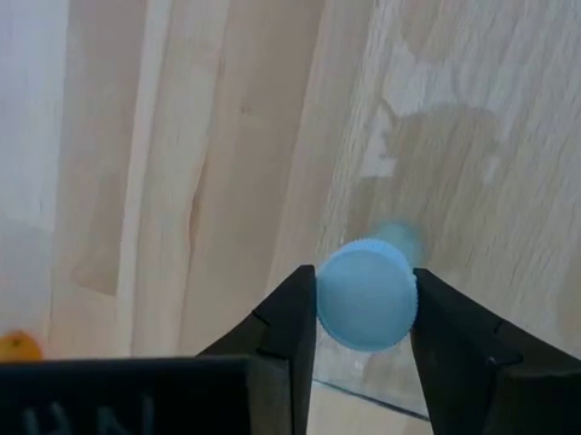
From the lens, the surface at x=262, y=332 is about 6.8 cm away.
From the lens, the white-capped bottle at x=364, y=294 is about 8.7 cm away.
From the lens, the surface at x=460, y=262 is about 14.1 cm away.
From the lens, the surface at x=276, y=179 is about 20.3 cm away.
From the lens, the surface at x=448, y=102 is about 13.2 cm away.
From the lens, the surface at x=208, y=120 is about 20.9 cm away.
